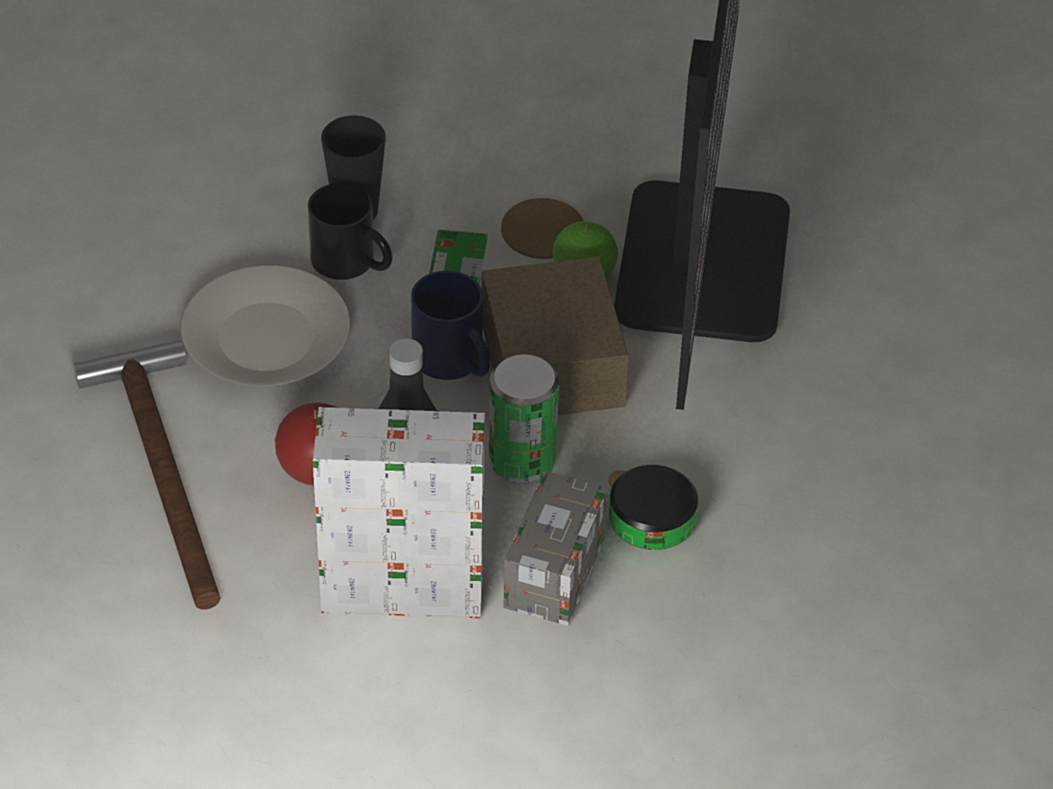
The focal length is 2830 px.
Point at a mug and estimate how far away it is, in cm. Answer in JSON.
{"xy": [344, 232], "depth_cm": 290.0}
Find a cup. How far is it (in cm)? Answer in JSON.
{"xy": [355, 153], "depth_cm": 299.6}
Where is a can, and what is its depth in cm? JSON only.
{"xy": [523, 418], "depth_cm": 269.0}
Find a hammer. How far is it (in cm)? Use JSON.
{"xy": [158, 451], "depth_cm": 275.0}
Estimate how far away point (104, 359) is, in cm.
283.0
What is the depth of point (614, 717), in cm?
257.7
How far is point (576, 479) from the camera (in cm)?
267.4
